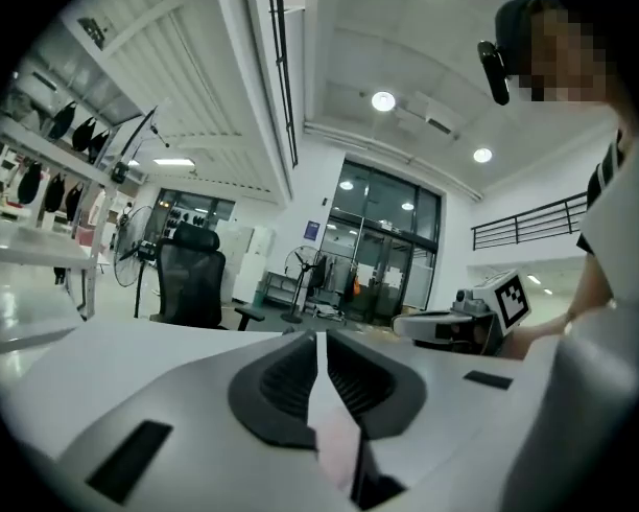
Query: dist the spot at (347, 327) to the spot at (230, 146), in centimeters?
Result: ~377.9 cm
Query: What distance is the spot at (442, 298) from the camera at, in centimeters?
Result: ~361.0 cm
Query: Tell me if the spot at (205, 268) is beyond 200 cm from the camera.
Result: No
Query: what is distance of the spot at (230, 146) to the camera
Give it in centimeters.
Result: ~181.8 cm
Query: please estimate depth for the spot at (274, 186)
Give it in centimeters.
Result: ~274.6 cm
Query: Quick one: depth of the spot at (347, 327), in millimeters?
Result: ~3053 mm
